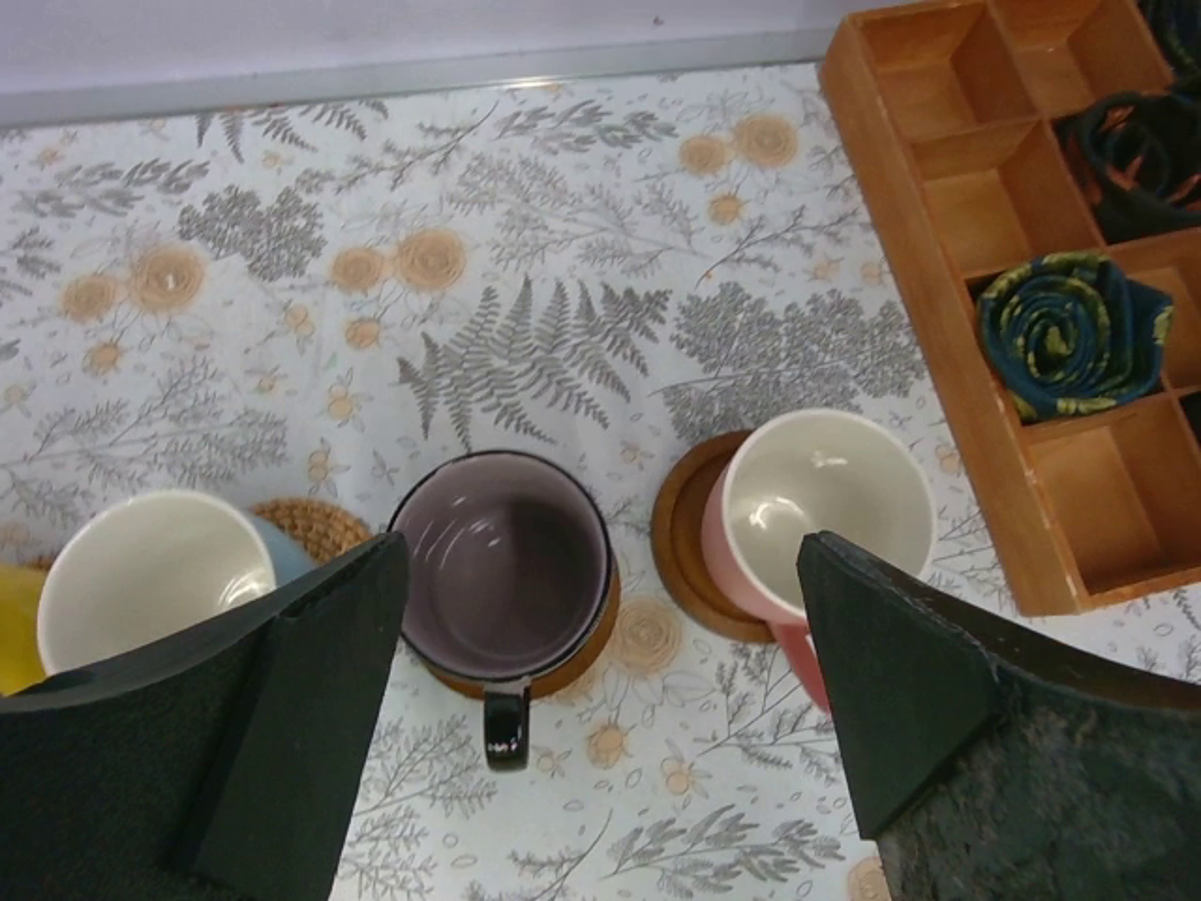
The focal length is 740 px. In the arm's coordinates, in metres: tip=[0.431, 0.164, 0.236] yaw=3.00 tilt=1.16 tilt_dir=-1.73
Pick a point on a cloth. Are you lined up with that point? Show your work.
Cloth: at (1074, 333)
Spot straight below the gripper: (595, 608)
Error right in the picture ≈ 0.250 m
Error up in the picture ≈ 0.147 m
Picture right, in the arm's axes = (cos(yaw), sin(yaw)) = (cos(3.00), sin(3.00)) = (-0.990, 0.141)
Picture up, in the arm's axes = (-sin(yaw), cos(yaw)) = (-0.141, -0.990)
Move = error right × picture right + error up × picture up = 0.250 × (-0.990, 0.141) + 0.147 × (-0.141, -0.990) = (-0.268, -0.110) m
New position = tip + move = (0.431, 0.164) + (-0.268, -0.110) = (0.163, 0.054) m
Length of the move = √((-0.268)² + (-0.110)²) = 0.290 m
Lined up (within 0.02 m)? 0.290 ≥ 0.02, so no
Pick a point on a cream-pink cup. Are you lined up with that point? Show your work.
Cream-pink cup: at (815, 470)
Spot straight below the gripper: (595, 608)
Error right in the picture ≈ 0.100 m
Error up in the picture ≈ 0.066 m
Picture right, in the arm's axes = (cos(yaw), sin(yaw)) = (cos(3.00), sin(3.00)) = (-0.990, 0.141)
Picture up, in the arm's axes = (-sin(yaw), cos(yaw)) = (-0.141, -0.990)
Move = error right × picture right + error up × picture up = 0.100 × (-0.990, 0.141) + 0.066 × (-0.141, -0.990) = (-0.108, -0.051) m
New position = tip + move = (0.431, 0.164) + (-0.108, -0.051) = (0.323, 0.113) m
Length of the move = √((-0.108)² + (-0.051)²) = 0.119 m
Lined up (within 0.02 m)? 0.119 ≥ 0.02, so no
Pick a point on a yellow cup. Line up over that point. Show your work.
Yellow cup: at (23, 582)
Spot straight below the gripper: (595, 608)
Error right in the picture ≈ -0.239 m
Error up in the picture ≈ 0.011 m
Picture right, in the arm's axes = (cos(yaw), sin(yaw)) = (cos(3.00), sin(3.00)) = (-0.990, 0.141)
Picture up, in the arm's axes = (-sin(yaw), cos(yaw)) = (-0.141, -0.990)
Move = error right × picture right + error up × picture up = -0.239 × (-0.990, 0.141) + 0.011 × (-0.141, -0.990) = (0.235, -0.045) m
New position = tip + move = (0.431, 0.164) + (0.235, -0.045) = (0.666, 0.119) m
Length of the move = √(0.235² + (-0.045)²) = 0.239 m
Already lined up (within 0.02 m)? 0.239 ≥ 0.02, so no
